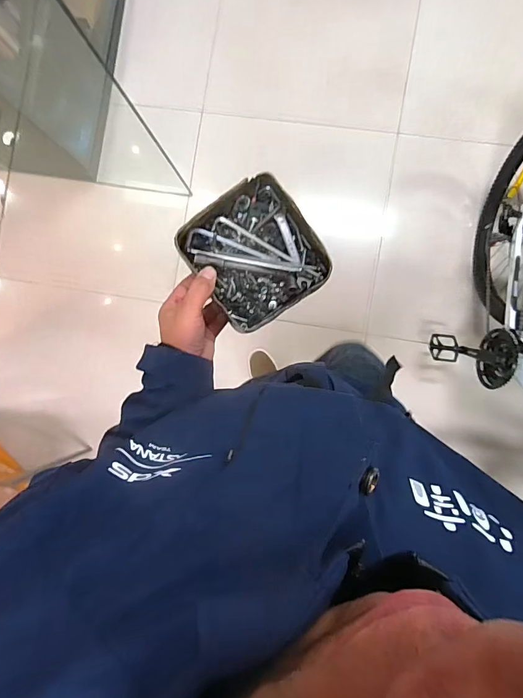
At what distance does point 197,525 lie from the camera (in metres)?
0.234

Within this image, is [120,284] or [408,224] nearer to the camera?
[408,224]

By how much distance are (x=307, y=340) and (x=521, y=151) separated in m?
0.925

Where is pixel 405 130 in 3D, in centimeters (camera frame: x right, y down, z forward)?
(53.8, -81.3, 145.2)

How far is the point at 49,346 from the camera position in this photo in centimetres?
169.8

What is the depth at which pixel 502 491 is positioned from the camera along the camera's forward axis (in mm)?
326

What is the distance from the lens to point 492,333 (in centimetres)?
118.3

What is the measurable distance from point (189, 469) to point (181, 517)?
0.051 metres

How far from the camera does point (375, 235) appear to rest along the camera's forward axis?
58.46 inches

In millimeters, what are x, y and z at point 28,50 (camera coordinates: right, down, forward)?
(-690, -883, 1173)

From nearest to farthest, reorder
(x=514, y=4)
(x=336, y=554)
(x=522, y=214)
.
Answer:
1. (x=336, y=554)
2. (x=522, y=214)
3. (x=514, y=4)

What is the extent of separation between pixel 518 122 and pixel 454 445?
1155 mm

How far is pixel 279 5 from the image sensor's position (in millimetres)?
1517

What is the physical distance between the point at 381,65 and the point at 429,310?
3.093 feet

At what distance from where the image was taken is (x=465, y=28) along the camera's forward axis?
1435 millimetres

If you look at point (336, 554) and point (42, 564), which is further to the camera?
point (42, 564)

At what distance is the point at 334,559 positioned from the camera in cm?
12.7

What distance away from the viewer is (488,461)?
51.93 inches

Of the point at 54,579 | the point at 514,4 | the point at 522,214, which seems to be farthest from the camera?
the point at 514,4

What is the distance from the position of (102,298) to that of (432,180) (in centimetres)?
138.3

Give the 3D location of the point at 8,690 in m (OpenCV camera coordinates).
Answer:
(-0.109, 0.148, 0.172)

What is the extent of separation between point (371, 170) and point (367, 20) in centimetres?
56.8

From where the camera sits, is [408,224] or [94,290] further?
[94,290]
